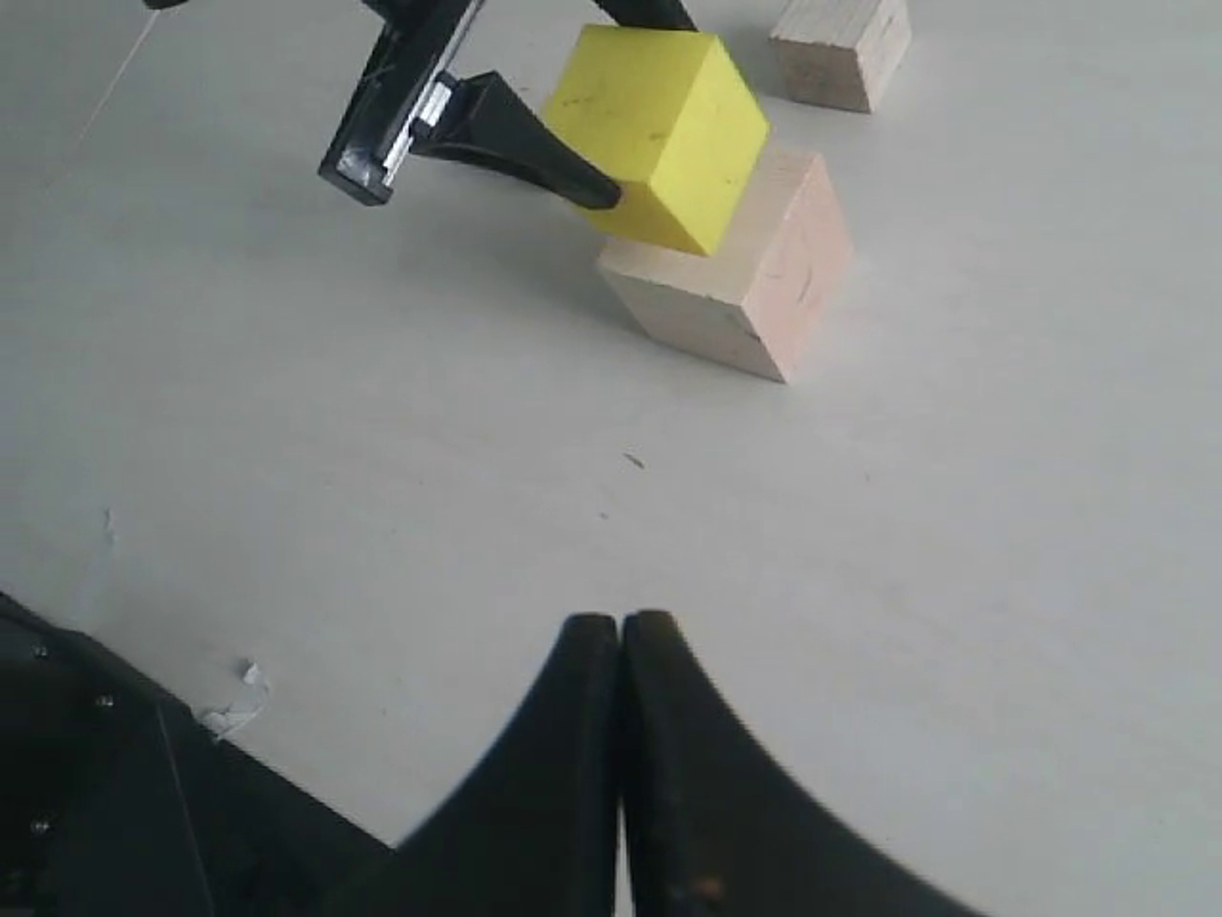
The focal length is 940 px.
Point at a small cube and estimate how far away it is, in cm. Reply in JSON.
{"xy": [739, 306], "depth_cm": 39.5}
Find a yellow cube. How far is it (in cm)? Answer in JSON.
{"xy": [652, 104], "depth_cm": 34.0}
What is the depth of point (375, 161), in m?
0.298
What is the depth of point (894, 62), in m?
0.502
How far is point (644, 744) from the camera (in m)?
0.090
